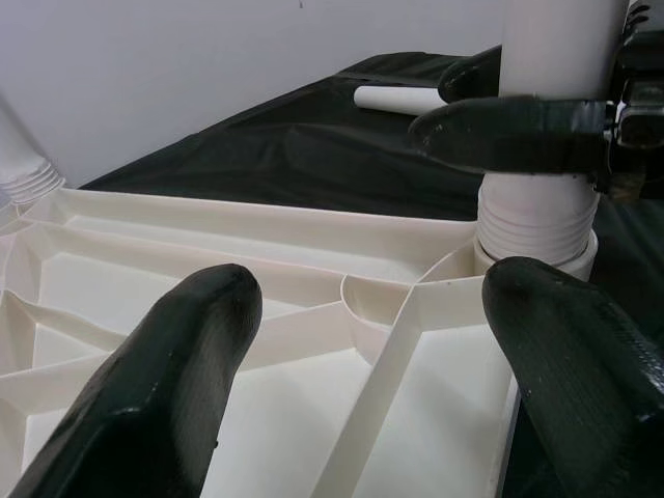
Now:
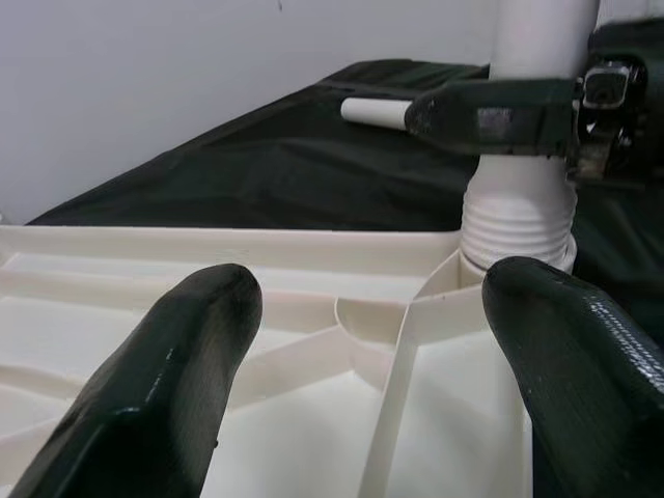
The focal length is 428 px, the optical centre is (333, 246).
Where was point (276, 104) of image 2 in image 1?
[294, 92]
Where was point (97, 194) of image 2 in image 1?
[127, 169]
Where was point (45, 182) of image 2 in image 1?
[81, 156]
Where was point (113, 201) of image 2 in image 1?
[142, 175]
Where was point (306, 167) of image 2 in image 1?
[320, 147]
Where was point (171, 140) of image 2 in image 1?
[196, 122]
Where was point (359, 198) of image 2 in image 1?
[367, 174]
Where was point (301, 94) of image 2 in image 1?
[318, 83]
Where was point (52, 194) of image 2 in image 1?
[87, 168]
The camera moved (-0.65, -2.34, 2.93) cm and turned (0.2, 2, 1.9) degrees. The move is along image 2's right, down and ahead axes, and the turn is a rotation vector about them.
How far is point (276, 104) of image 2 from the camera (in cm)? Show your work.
In image 1: (294, 92)
Lens distortion: small
With the camera's turn undone = (294, 92) rotated by (-0.2, -2, -1.9) degrees = (274, 95)
Parallax in y = 95 - 104 = -9 px, too small to triangulate
Depth ≈ 56.3 cm
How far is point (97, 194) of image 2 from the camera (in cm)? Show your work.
In image 1: (127, 169)
Lens distortion: small
With the camera's turn undone = (127, 169) rotated by (-0.2, -2, -1.9) degrees = (106, 176)
Parallax in y = 176 - 194 = -18 px
Pixels from centre = 176 - 246 = -70 px
Depth = (focal length * move down - pixels from centre * move ahead) / parallax = (428 * (-2.34) - (-70) * 2.93) / (-18) = (-1001.52 - (-205.1)) / (-18) = -796.42 / (-18) = 44.2 cm
